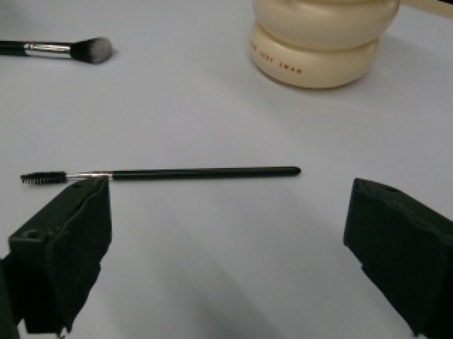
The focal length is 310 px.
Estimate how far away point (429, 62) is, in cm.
26.0
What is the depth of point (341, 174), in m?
0.187
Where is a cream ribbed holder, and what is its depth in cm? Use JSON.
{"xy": [316, 36], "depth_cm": 20.3}
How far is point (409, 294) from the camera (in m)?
0.073
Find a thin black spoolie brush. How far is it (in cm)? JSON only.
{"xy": [40, 178], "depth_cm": 18.8}
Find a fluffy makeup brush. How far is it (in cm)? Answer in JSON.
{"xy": [91, 51], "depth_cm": 26.9}
